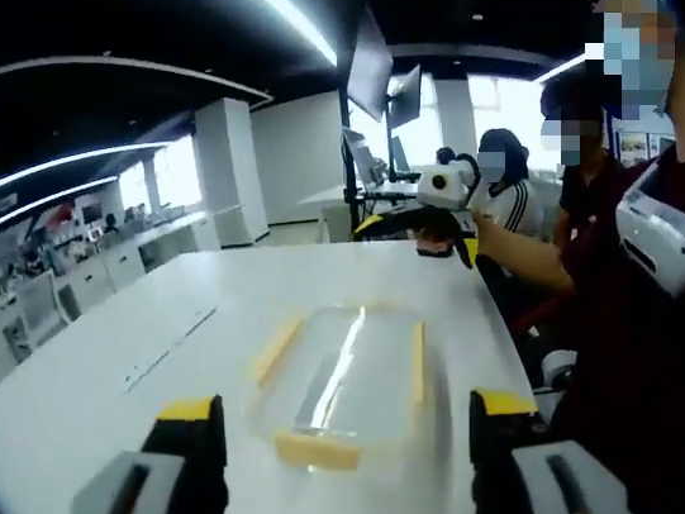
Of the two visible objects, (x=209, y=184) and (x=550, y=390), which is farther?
(x=209, y=184)

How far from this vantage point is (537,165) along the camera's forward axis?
367.9 cm

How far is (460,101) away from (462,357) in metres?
4.898

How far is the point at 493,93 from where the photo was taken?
3501 millimetres

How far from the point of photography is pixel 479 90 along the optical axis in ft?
11.717

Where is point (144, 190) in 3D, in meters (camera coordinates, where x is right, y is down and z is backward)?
(-4.627, -1.642, -4.881)

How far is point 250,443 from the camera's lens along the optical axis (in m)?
0.218

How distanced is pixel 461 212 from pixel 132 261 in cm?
253.2

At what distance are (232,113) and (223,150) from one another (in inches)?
25.67

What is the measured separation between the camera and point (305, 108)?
4.487 metres

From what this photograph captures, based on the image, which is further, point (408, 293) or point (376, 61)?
point (376, 61)

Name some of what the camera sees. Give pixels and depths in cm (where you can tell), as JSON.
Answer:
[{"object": "stand", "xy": [369, 72], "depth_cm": 76.4}, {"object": "clear plastic storage box", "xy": [343, 381]}, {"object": "dark red shirt", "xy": [666, 351]}, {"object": "white table", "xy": [122, 389]}]

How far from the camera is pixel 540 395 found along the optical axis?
41.2 cm

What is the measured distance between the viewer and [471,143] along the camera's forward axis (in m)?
4.006

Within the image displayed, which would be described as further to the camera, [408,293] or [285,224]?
[285,224]

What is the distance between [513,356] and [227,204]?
4.367 meters

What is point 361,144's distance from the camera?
1.018 m

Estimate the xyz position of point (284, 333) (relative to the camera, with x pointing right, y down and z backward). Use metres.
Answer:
(-0.063, 0.082, -0.274)
